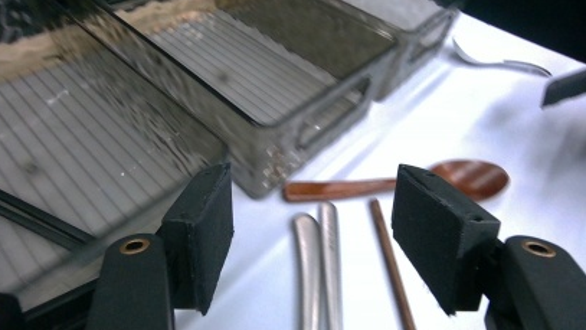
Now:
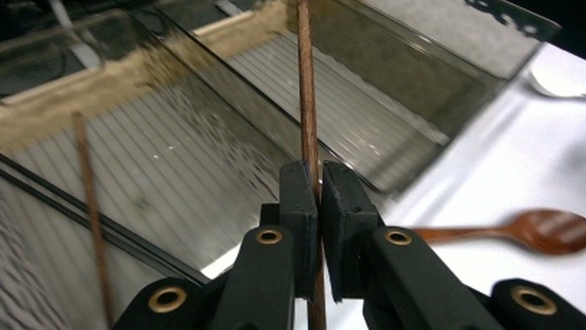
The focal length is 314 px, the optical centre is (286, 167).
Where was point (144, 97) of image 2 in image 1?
[51, 68]
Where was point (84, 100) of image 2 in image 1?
out of view
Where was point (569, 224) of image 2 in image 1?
[478, 171]
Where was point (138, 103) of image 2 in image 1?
[43, 73]
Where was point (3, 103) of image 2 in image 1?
out of view
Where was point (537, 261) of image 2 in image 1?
hidden
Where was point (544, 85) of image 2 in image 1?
[468, 53]
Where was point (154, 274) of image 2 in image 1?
[34, 237]
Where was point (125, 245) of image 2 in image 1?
[4, 210]
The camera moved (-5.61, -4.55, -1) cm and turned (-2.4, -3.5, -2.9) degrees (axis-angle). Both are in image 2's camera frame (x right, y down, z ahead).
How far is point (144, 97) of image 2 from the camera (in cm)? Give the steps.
Match in image 1: (51, 68)
Lens distortion: small
Without the rotation = (51, 68) rotated by (2.4, 3.5, 2.9) degrees = (82, 47)
Parallax in x = 82 - 144 = -62 px
Pixels from centre = 82 - 286 = -204 px
Depth = (focal length * move right - pixels from centre * move ahead) / parallax = (314 * (-5.61) - (-204) * (-1)) / (-62) = (-1761.54 - 204) / (-62) = -1965.54 / (-62) = 31.7 cm
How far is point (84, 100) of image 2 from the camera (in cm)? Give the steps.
Match in image 1: out of view, so can't triangulate
Estimated depth ~ 28.6 cm
